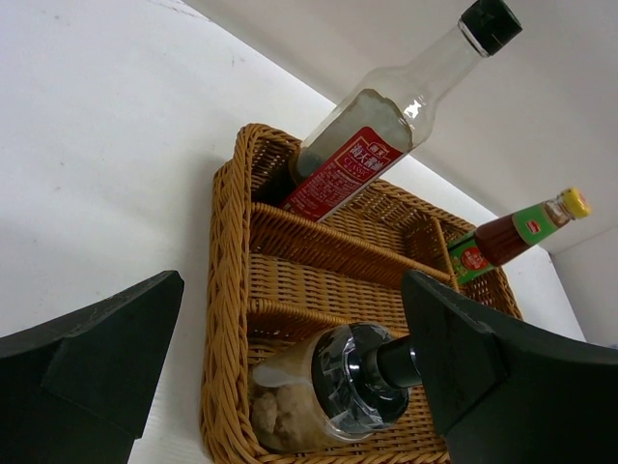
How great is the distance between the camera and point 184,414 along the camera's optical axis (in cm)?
25.1

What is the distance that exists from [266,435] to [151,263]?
0.151 metres

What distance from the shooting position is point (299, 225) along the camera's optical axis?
321 millimetres

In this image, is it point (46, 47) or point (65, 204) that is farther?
point (46, 47)

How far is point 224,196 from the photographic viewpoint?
12.91 inches

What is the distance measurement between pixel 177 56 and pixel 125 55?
0.065m

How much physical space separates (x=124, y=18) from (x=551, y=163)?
0.739 meters

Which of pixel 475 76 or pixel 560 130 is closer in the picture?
pixel 475 76

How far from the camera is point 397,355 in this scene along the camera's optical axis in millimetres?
183

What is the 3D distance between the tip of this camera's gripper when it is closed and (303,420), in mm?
107

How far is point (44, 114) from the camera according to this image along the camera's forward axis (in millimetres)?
302

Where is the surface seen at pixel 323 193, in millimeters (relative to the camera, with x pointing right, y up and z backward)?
(18, 35, -304)

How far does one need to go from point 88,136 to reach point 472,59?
0.299 m

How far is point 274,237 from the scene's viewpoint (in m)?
0.333

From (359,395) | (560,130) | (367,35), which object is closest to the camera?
(359,395)

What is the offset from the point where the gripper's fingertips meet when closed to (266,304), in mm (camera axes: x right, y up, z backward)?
(-19, -28, -103)

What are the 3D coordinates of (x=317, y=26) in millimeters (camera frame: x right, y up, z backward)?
(23, 311, -552)

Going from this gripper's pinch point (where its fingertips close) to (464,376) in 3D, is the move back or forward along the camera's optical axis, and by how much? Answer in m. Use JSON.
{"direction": "back", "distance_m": 0.057}

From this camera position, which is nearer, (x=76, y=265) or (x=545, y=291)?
(x=76, y=265)

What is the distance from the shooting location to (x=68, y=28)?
1.187 ft

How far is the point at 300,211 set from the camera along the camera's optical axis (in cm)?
32.3

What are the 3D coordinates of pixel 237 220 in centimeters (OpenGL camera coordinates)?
(-4.8, 1.2, -27.9)

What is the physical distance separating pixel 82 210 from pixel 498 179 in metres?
0.732

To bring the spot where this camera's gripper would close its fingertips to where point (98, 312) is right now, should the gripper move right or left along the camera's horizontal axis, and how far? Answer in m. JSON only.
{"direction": "left", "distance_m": 0.049}

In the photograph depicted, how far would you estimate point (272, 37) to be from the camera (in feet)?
1.865

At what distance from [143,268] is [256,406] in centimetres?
13.2

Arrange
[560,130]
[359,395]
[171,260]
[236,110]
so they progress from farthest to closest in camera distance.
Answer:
[560,130], [236,110], [171,260], [359,395]
